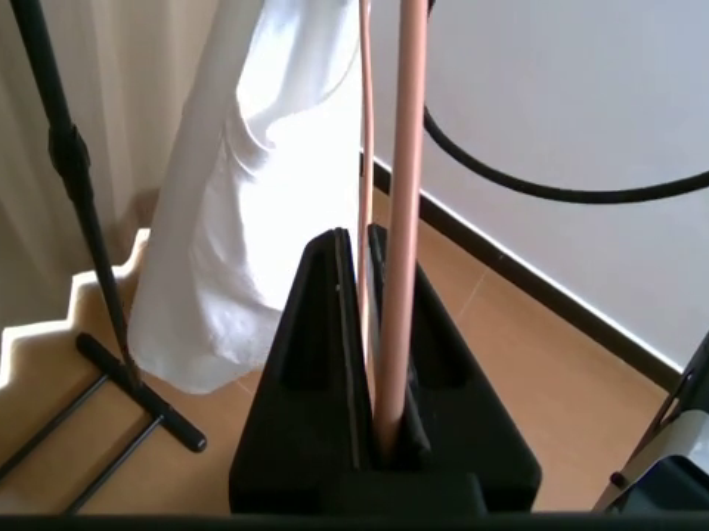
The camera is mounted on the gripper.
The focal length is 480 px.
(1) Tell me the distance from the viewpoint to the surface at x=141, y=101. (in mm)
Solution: around 816 mm
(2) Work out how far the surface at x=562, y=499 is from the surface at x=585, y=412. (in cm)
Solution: around 27.5 cm
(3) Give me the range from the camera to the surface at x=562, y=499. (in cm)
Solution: around 123.1 cm
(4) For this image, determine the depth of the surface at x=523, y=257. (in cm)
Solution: around 153.4 cm
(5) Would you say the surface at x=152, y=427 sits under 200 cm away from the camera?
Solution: yep
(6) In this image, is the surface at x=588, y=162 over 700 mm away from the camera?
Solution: yep
